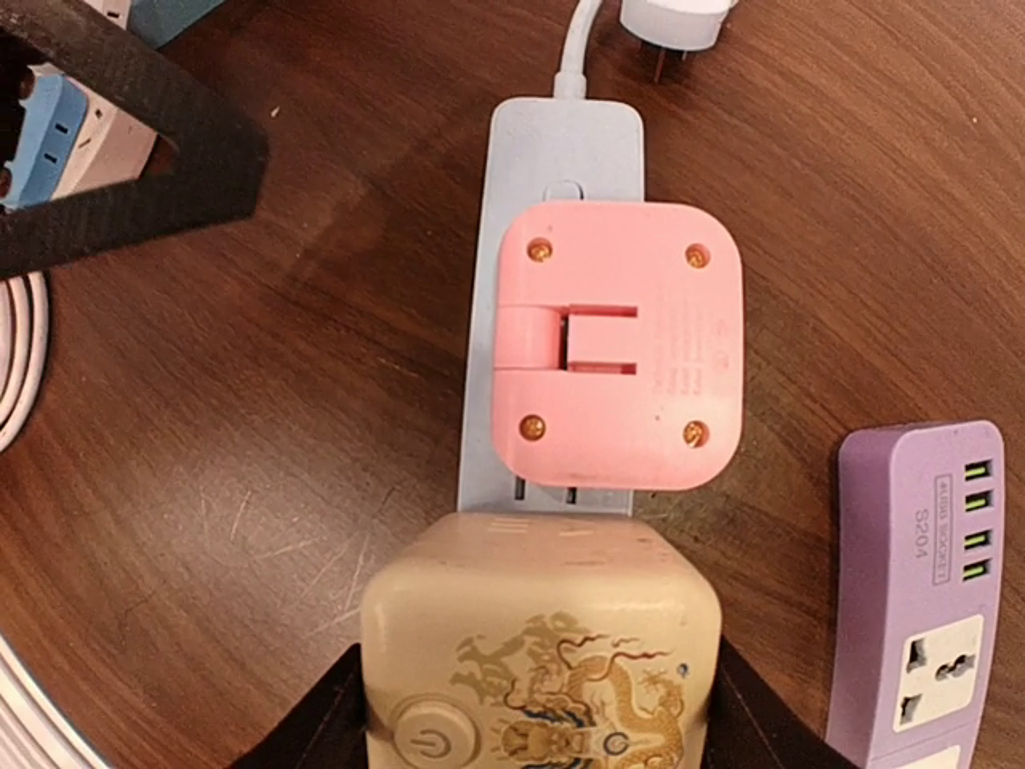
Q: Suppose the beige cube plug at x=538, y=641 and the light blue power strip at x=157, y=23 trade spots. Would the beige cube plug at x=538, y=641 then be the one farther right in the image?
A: no
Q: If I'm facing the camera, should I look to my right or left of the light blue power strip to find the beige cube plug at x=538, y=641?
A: left
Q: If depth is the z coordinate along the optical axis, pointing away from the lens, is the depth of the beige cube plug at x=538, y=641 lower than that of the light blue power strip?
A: yes
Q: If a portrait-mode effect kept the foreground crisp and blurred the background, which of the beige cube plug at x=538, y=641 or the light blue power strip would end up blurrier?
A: the light blue power strip
